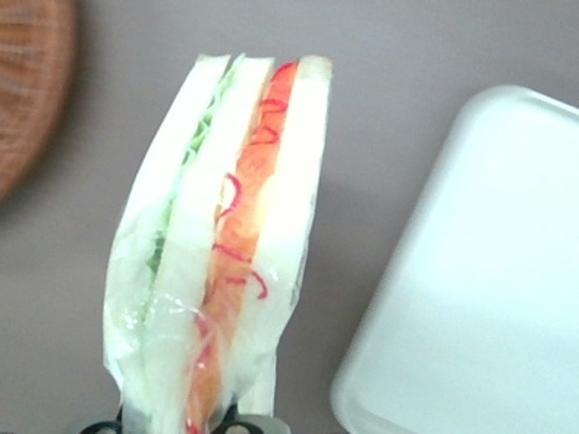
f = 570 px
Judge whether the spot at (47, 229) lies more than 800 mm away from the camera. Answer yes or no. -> No.
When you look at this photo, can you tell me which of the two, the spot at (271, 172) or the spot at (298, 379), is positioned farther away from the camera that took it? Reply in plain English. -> The spot at (298, 379) is further.
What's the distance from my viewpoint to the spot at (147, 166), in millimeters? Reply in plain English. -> Its depth is about 147 mm.
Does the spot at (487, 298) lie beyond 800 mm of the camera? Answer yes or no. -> No.
